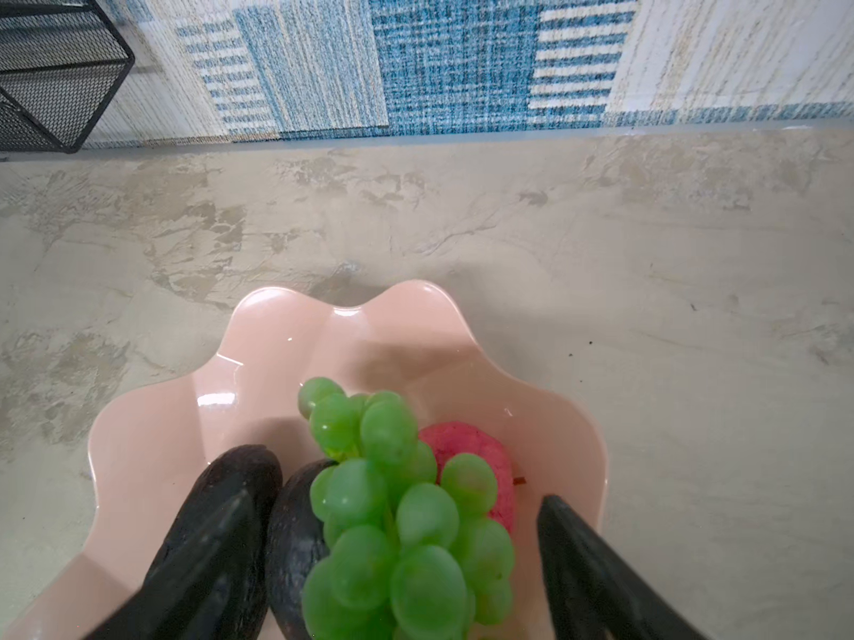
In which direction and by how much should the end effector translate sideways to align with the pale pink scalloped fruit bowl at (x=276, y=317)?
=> My estimate is 3.0 inches left.
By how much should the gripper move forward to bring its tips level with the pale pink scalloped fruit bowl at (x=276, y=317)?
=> About 5.4 inches.
